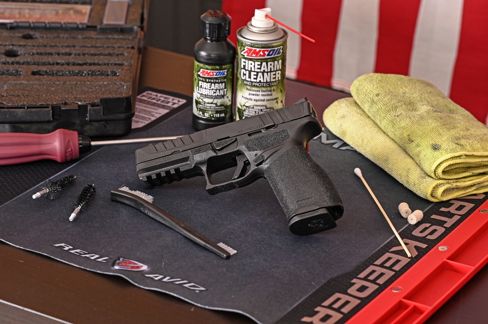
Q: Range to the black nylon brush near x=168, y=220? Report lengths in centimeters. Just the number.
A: 93
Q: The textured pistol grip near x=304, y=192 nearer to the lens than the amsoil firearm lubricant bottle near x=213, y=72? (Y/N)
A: Y.
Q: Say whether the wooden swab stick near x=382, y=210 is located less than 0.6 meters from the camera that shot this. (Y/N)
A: N.
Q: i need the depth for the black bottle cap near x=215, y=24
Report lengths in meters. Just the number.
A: 1.04
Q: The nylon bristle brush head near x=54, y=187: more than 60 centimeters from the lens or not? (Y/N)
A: Y.
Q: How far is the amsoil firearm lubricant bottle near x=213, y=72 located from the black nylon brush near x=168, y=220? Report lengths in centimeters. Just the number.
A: 23
